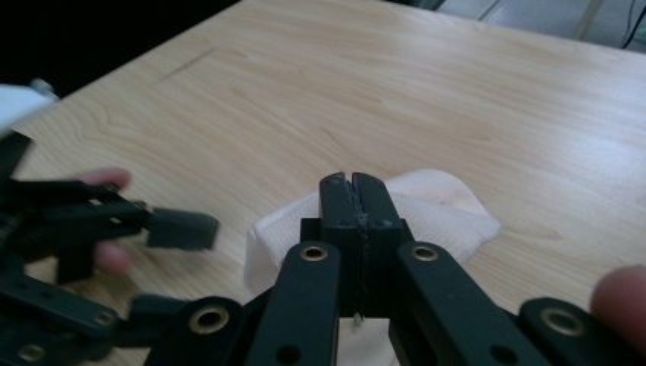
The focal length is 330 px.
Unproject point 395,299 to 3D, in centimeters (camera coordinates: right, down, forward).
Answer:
(1.7, 2.7, 7.6)

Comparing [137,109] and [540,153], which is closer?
[540,153]

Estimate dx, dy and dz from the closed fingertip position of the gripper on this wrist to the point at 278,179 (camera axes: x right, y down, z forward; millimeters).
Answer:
(-43, -9, 146)

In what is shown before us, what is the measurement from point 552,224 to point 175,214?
0.771 feet

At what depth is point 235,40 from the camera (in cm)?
41.5

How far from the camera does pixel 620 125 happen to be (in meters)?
0.260

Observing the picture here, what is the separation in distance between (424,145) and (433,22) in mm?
216

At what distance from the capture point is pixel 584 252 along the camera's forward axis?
0.198 meters

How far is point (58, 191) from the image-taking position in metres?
0.174

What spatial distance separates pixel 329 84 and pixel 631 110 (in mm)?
257

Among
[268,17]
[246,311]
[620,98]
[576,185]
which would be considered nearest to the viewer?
[246,311]

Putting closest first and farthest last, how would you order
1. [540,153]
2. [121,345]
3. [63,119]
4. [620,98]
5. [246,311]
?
[246,311] → [121,345] → [540,153] → [620,98] → [63,119]

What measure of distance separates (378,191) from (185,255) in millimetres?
175

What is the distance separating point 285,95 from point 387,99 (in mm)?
100

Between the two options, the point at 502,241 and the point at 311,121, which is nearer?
the point at 502,241

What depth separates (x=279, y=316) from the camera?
2.12 inches

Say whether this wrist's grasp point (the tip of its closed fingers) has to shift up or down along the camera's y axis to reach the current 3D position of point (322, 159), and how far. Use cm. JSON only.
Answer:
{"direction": "up", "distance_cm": 2.5}

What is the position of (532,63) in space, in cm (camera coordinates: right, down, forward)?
(20.7, -11.7, 32.4)

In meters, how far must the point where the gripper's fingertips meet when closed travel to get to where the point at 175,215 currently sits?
0.127

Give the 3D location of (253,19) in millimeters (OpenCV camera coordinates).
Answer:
(-93, -222, 448)

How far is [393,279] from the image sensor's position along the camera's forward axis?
0.248ft

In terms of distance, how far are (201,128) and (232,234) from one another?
12.6 cm

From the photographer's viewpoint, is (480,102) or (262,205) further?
(480,102)

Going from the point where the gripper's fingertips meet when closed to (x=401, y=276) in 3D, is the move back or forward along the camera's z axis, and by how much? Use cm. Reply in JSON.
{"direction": "back", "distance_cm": 4.3}

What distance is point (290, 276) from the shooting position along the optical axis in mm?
63

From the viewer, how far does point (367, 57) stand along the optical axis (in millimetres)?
360

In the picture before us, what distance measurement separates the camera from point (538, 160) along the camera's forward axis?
24.5 centimetres
